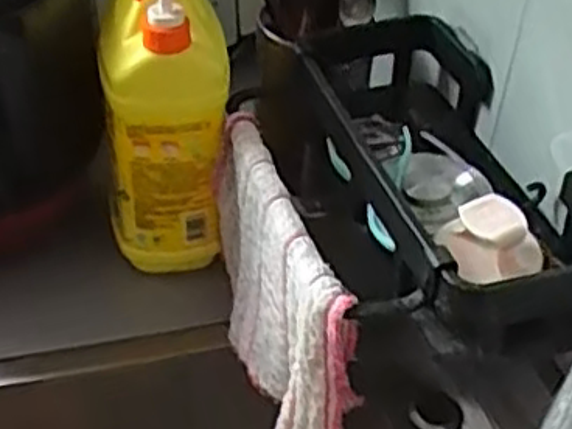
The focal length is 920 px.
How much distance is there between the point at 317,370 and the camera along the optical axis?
1.778ft

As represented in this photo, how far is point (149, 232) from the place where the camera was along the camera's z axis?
2.320 ft

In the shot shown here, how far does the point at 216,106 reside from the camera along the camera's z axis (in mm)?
642

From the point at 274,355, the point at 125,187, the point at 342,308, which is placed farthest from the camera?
the point at 125,187

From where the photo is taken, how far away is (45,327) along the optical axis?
724mm

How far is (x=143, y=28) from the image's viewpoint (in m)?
0.625

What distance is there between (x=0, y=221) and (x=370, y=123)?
0.935ft

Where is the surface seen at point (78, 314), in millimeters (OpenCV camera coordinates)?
(-167, 81, 734)

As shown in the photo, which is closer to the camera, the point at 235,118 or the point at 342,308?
the point at 342,308

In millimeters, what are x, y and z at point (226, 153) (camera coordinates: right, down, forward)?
(-43, -44, 662)

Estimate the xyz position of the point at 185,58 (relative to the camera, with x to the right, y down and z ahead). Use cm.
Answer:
(-6.8, -10.6, 62.1)

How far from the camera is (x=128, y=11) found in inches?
24.77

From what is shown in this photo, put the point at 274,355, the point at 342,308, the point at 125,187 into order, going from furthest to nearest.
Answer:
the point at 125,187, the point at 274,355, the point at 342,308

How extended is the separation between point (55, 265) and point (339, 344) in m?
0.288

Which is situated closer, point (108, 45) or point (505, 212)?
point (505, 212)

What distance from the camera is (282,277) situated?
569mm

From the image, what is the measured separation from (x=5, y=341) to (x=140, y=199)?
0.526 ft

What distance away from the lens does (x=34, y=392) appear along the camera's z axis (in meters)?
0.743

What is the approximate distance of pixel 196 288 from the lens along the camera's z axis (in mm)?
753

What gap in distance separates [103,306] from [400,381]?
0.838 ft

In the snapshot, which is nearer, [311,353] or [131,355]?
[311,353]

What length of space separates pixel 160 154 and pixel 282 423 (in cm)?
21.1

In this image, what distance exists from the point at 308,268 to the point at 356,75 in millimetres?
297
